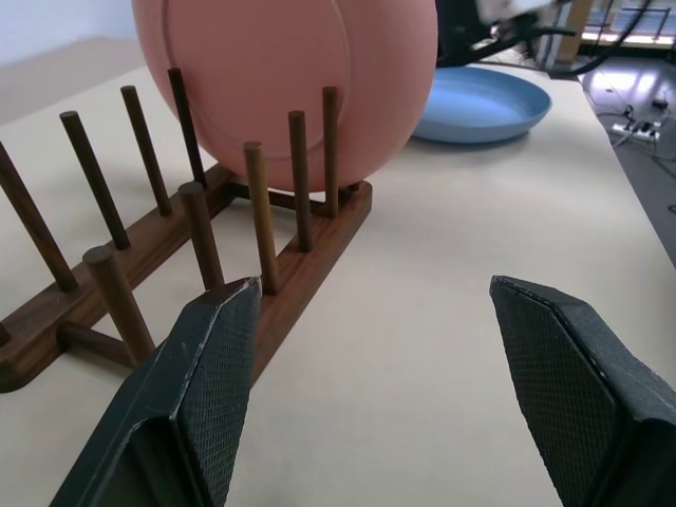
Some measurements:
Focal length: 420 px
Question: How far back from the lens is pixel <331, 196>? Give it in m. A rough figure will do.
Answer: 0.23 metres

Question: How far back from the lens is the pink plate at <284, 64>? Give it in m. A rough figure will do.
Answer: 0.21 metres

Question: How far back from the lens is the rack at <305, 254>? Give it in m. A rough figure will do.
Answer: 0.21 metres

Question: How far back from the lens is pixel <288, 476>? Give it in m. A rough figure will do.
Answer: 0.14 metres

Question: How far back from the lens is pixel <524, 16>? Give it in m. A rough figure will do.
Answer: 0.29 metres

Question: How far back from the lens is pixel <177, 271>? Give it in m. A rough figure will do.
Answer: 0.23 metres

